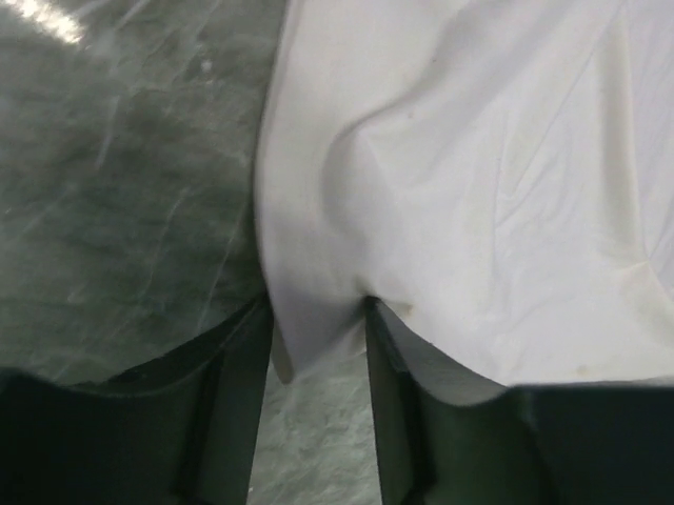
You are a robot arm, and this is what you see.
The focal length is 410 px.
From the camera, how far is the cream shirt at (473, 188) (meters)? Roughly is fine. Approximately 0.21 m.
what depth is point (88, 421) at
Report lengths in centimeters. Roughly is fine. It's 3 cm away.
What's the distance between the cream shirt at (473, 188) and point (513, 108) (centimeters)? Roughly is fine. Somewhere around 5 cm.
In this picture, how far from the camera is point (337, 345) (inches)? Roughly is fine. Its depth is about 8 in.
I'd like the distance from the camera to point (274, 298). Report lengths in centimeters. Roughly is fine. The camera is 16 cm from point (274, 298).
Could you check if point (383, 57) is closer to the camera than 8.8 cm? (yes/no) no
